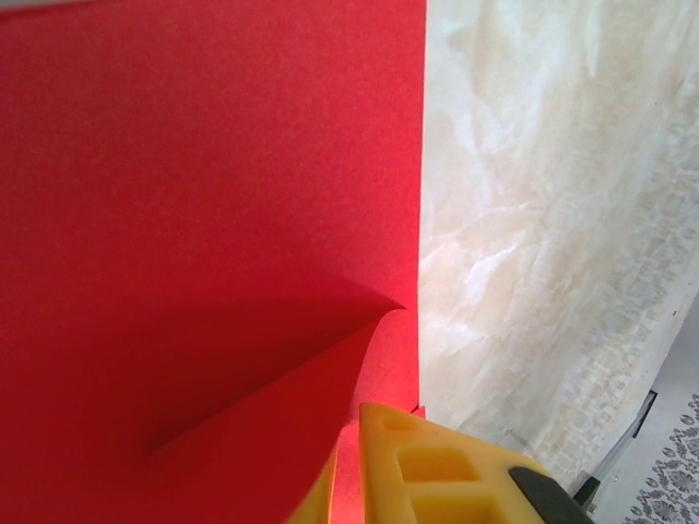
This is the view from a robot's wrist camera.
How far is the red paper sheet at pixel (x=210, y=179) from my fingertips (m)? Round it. 0.06 metres.
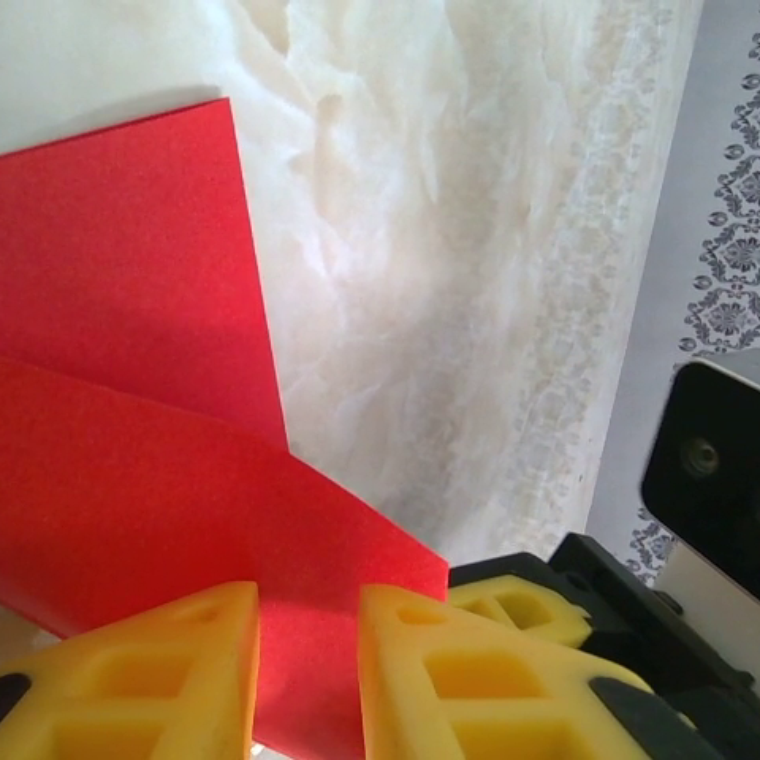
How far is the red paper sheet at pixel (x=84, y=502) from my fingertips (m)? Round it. 0.04 metres.
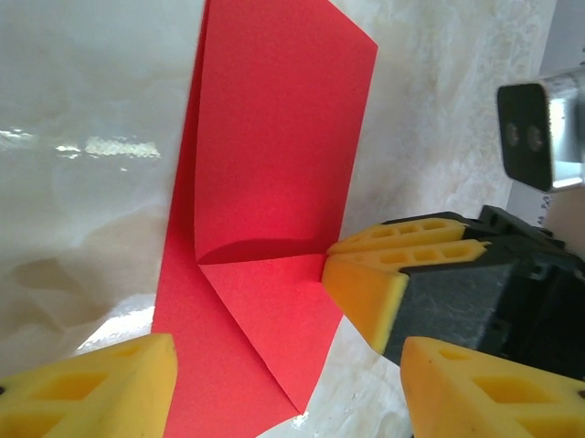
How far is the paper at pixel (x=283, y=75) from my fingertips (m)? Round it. 0.09 metres.
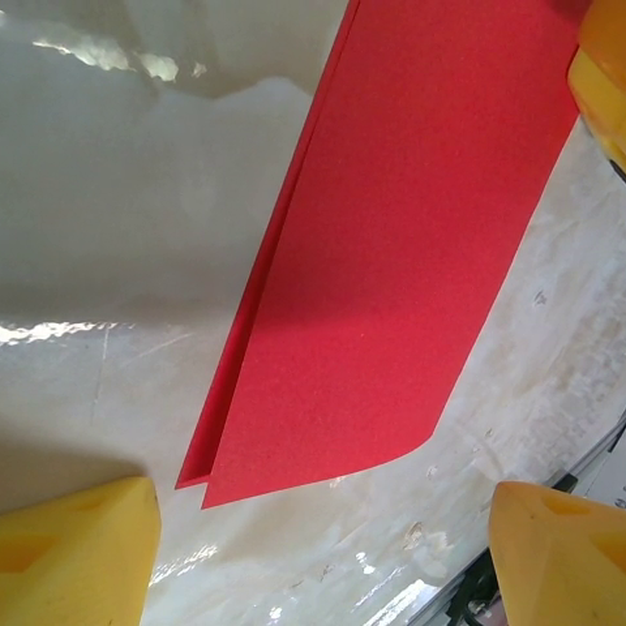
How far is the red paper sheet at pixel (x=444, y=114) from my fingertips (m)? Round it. 0.08 metres.
